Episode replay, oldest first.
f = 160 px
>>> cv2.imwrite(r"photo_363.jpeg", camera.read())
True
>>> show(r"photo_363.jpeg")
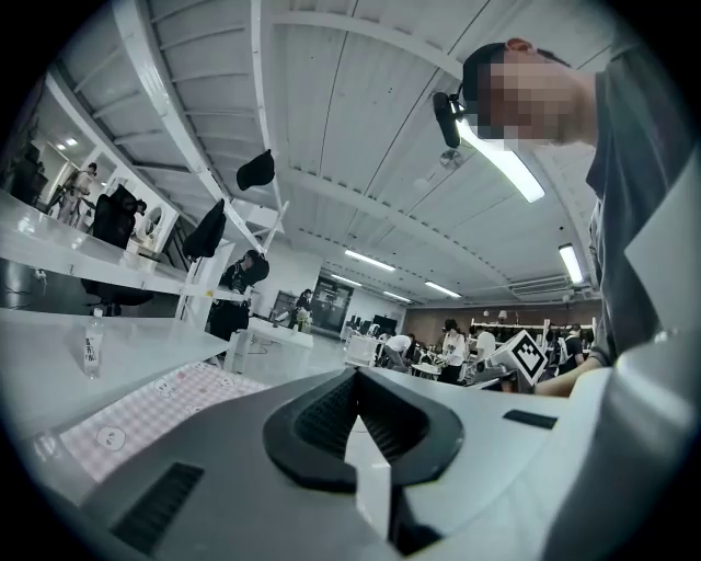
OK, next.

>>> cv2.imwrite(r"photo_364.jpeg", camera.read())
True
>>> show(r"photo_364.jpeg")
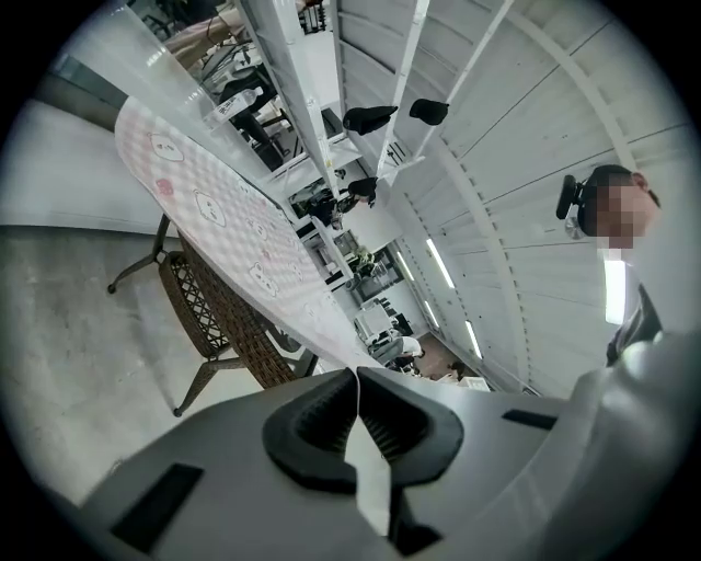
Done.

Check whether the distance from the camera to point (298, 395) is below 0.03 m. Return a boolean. false
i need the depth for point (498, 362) 3.05 m
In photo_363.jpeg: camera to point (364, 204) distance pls 2.29 m
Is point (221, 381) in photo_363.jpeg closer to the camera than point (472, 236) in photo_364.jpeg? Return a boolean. true
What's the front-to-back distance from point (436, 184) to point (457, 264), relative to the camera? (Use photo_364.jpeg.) 0.95 m
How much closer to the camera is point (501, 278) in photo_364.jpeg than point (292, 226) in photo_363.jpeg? 1.43 m
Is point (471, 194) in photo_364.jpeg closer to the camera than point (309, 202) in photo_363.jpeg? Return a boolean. true
